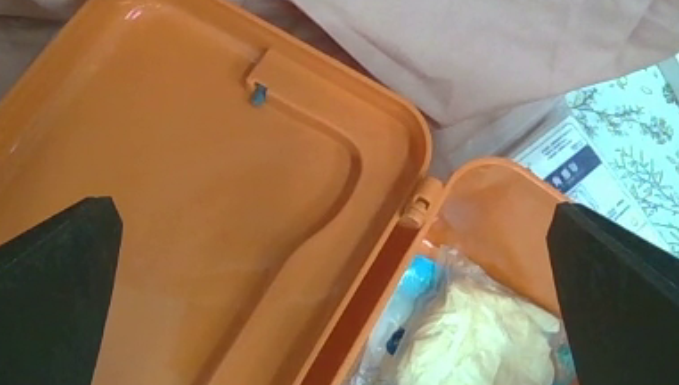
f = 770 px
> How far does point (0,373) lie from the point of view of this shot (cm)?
10.0 centimetres
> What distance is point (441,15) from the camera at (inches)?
13.1 inches
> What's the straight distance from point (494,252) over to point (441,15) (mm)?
126 millimetres
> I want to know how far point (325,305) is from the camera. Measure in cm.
29.2 centimetres
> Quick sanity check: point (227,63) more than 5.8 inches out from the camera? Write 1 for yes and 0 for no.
1
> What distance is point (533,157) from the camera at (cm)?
41.7 centimetres
